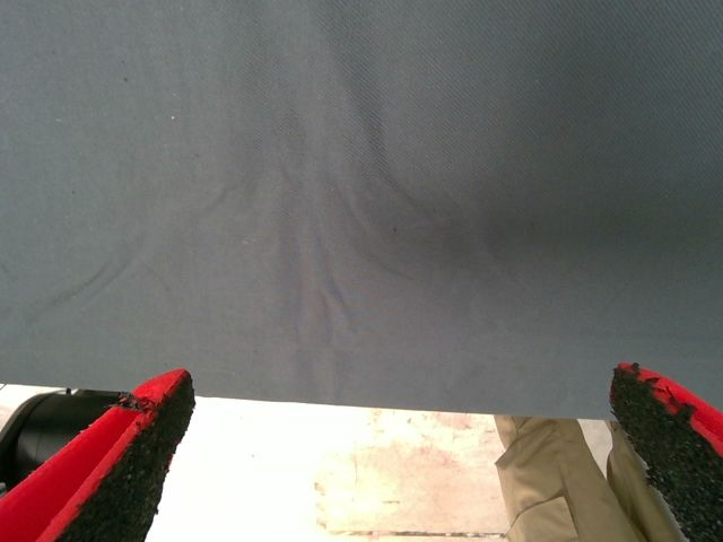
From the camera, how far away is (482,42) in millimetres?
162

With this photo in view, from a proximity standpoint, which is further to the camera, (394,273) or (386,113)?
(394,273)

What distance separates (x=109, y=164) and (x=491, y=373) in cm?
22.8

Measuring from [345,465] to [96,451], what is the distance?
1963 mm

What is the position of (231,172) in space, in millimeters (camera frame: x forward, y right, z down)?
(190, -60, -41)

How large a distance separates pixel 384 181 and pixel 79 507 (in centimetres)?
15.8

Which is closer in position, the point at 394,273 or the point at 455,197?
the point at 455,197

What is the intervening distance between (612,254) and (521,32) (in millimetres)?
115

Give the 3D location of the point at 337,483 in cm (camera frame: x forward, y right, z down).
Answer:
(192.5, -13.7, 97.5)

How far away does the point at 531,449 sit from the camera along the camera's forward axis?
34.34 inches

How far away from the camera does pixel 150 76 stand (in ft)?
0.553

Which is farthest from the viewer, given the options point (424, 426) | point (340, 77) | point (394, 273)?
point (424, 426)

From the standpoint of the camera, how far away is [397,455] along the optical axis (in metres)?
1.804

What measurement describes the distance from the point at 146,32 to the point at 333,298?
0.141m

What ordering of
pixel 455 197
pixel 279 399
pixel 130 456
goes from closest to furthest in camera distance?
pixel 130 456 < pixel 455 197 < pixel 279 399

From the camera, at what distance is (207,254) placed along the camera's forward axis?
0.214m

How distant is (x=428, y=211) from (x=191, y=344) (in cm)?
15.5

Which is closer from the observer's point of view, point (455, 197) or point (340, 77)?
point (340, 77)

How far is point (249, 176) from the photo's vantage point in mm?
191

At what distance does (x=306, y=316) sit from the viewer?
0.775 feet

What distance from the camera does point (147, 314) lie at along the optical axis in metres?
0.236

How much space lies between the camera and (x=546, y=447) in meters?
0.864

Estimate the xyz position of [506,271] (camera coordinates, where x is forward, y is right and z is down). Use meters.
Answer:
(0.218, 0.070, 0.003)
